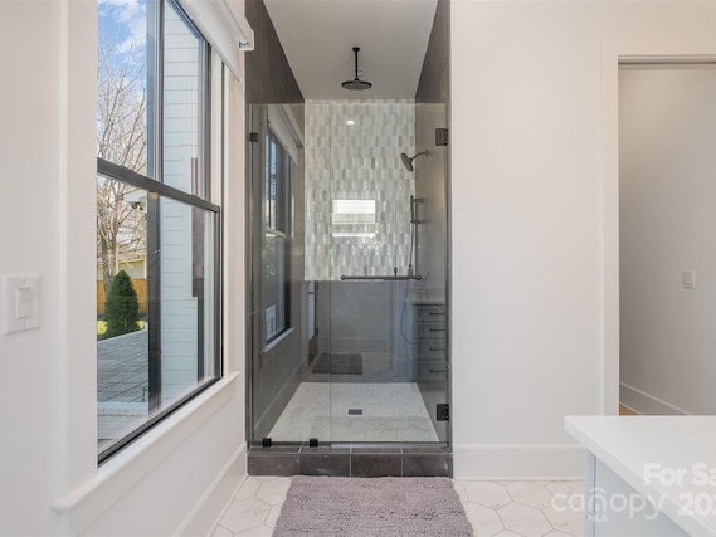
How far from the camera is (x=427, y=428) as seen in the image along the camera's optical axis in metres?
2.49

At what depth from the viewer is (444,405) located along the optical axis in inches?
91.2

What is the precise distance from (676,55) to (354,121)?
1811mm

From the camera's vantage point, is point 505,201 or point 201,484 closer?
point 201,484

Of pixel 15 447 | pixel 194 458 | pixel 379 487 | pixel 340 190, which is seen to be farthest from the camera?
pixel 340 190

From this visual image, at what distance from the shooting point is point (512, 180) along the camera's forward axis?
223 cm

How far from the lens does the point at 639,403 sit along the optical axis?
307 cm

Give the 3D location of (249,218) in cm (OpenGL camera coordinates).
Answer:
(-60, 28, -240)

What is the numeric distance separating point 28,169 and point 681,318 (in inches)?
132

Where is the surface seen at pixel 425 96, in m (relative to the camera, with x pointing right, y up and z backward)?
(0.51, 1.28, -3.15)

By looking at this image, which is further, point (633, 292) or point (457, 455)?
point (633, 292)

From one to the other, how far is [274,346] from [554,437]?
5.53ft

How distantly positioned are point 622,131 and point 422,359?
91.4 inches

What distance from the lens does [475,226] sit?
224 centimetres

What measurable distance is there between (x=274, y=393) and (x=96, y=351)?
1.68 m

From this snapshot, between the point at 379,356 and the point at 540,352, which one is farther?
the point at 379,356

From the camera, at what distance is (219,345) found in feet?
6.65

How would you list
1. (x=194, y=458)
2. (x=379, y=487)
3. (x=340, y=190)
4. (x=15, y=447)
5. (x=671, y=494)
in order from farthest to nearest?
(x=340, y=190), (x=379, y=487), (x=194, y=458), (x=15, y=447), (x=671, y=494)

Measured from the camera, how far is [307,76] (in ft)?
11.7

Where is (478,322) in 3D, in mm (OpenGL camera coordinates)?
(643, -287, -2244)

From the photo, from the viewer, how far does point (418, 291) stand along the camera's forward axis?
2.81 meters

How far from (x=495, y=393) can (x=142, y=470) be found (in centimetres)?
166

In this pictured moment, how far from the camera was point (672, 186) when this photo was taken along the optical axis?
2786 millimetres
